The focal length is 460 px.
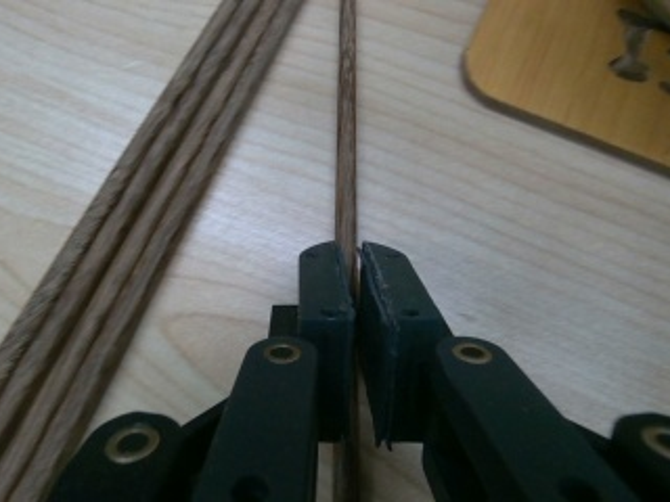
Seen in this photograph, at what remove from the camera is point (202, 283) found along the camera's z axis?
0.114 meters

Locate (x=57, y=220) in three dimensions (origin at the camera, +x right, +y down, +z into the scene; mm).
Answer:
(-74, -8, 117)

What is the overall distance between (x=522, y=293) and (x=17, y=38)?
163 mm

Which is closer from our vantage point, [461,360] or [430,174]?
[461,360]

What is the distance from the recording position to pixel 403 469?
3.75 inches

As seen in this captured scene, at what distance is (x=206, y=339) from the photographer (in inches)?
4.33

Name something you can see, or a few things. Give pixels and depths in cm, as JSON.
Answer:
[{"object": "single dark wooden chopstick", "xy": [348, 147], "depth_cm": 12.5}]

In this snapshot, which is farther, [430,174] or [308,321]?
[430,174]

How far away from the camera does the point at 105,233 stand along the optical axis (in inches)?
4.44

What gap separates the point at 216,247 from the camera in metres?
0.116

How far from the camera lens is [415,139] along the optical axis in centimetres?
12.7

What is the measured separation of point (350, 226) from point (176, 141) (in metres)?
0.052

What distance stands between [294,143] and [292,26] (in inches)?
1.54

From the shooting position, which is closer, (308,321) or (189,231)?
(308,321)

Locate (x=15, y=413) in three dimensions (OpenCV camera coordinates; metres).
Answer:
(-0.074, 0.037, 0.100)

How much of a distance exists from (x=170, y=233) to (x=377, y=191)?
5.5 centimetres

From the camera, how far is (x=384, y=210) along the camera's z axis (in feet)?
0.395

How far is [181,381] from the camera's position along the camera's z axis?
0.351 ft
